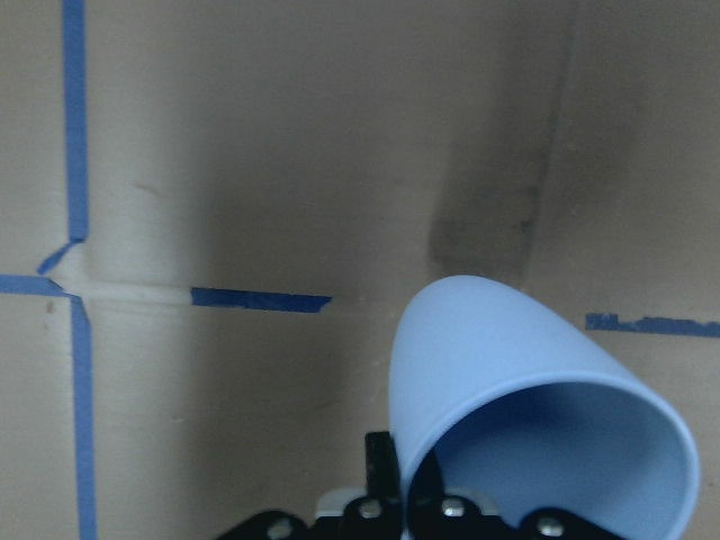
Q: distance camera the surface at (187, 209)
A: Around 25.8 centimeters.
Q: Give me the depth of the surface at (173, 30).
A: Around 23.6 centimeters.
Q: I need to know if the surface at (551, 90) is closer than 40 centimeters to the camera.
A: Yes.
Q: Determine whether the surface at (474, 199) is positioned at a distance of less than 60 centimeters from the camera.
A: Yes.
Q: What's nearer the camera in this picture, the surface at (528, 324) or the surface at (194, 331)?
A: The surface at (528, 324).
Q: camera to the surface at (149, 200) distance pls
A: Around 25.6 centimeters.
